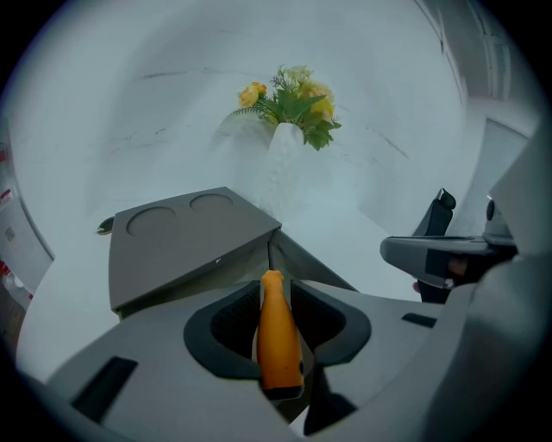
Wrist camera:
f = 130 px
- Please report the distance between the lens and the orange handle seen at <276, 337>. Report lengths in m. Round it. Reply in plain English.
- Maybe 0.07 m.
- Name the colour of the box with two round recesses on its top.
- Grey
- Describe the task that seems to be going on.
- A gripper seems to be picking up or placing an orange-handled object by a grey box.
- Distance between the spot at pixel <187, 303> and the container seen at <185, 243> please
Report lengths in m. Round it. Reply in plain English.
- They're about 0.09 m apart.
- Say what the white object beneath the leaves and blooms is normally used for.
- Holding flowers
